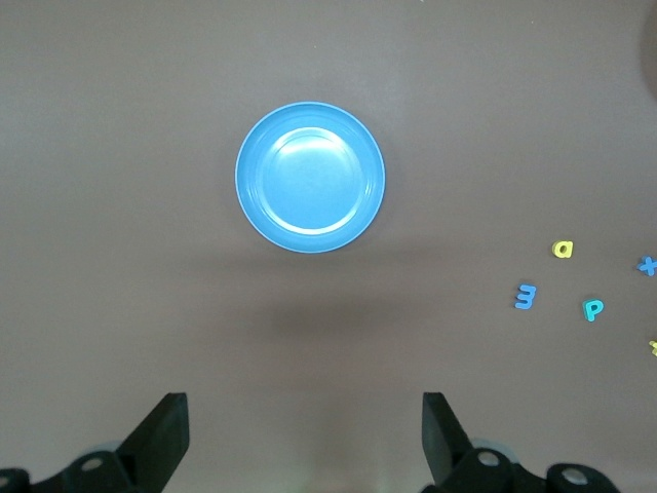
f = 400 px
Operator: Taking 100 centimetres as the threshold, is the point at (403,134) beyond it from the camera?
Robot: nope
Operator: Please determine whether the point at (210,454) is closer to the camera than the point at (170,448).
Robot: nope
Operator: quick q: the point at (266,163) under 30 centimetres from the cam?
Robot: nope
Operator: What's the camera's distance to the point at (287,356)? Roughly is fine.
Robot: 60 centimetres
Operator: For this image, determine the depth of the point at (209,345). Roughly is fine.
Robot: 60 centimetres
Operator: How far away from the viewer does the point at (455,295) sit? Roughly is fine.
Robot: 59 centimetres
